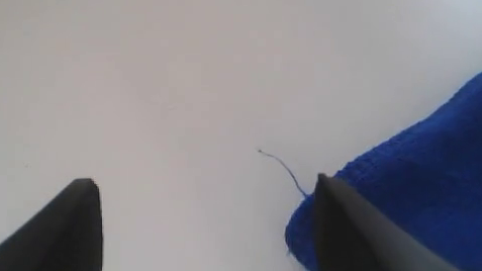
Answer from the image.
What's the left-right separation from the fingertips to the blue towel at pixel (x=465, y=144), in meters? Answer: 0.104 meters right
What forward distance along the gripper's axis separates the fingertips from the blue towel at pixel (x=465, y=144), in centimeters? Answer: 7.8 centimeters
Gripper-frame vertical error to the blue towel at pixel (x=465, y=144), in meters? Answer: 0.022 meters down
